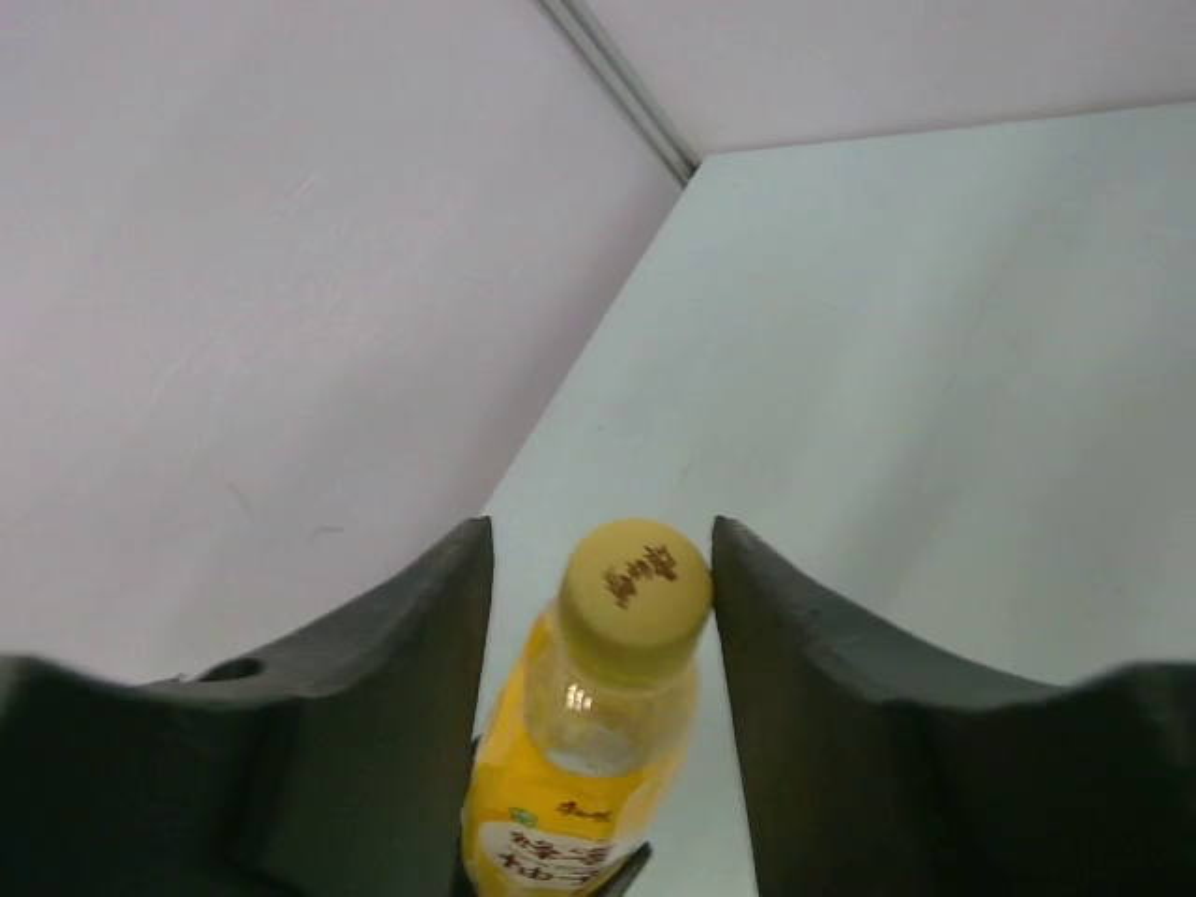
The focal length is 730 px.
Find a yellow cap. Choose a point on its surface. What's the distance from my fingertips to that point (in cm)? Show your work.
Where the fingertips would meet: at (600, 536), depth ≈ 14.9 cm
Yellow cap: at (638, 589), depth ≈ 14.0 cm
Ahead = object depth - fingertip depth = 14.0 - 14.9 = -0.9 cm
Right of the fingertips ≈ 0.7 cm
Down from the fingertips ≈ 0.9 cm
Straight-line distance = sqrt(ahead^2 + right^2 + down^2) = sqrt((-0.9)^2 + 0.7^2 + 0.9^2) = 1.5 cm
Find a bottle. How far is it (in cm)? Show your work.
Pixel: (580, 757)
Opposite edges: (508, 679), (680, 761)
Size in the image = sqrt((680 - 508)^2 + (761 - 679)^2) = 191 px
Actual size ≈ 4.7 cm
Distance from the camera = focal length * actual size / size in the image = 730 * 4.7 / 191 = 18.0 cm
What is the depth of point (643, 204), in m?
0.924
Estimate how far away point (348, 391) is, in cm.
75.8
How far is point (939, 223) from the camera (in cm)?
61.1
